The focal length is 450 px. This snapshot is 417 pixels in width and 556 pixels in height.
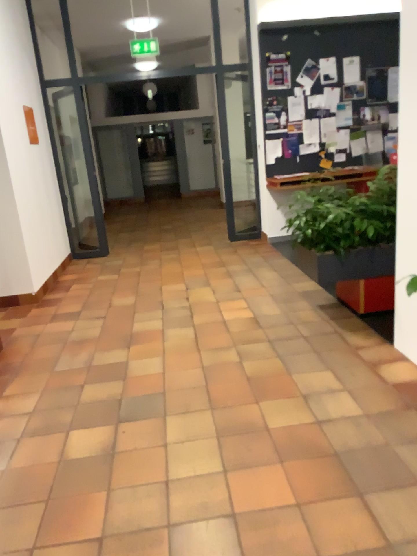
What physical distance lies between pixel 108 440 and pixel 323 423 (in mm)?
1073

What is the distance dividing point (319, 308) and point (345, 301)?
0.23m

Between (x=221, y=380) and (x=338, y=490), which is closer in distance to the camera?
(x=338, y=490)

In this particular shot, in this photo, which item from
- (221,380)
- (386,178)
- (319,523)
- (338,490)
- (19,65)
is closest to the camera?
(319,523)

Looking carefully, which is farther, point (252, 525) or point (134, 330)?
point (134, 330)

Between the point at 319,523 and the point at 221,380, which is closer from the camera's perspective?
the point at 319,523

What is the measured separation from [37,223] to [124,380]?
2.67 meters

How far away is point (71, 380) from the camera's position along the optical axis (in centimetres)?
294

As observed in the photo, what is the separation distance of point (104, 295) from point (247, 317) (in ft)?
5.42

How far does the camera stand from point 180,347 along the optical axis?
325 cm

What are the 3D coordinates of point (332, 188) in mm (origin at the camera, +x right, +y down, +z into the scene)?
(1008, -670, 3666)

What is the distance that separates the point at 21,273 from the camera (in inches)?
178

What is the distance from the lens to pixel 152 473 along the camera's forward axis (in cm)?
202

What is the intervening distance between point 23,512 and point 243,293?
9.09ft

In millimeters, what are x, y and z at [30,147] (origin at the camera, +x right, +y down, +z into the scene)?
(-1881, -1319, 4820)

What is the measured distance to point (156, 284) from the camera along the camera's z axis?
4762 mm

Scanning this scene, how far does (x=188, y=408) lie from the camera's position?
2.49m

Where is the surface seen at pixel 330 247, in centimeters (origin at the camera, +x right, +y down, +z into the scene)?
(89, -18, 328)

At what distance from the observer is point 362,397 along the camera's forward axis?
7.97 ft

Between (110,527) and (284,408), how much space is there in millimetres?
1051

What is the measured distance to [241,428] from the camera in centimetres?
228

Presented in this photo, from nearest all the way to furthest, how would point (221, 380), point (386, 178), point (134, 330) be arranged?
1. point (221, 380)
2. point (386, 178)
3. point (134, 330)

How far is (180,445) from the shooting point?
2197mm
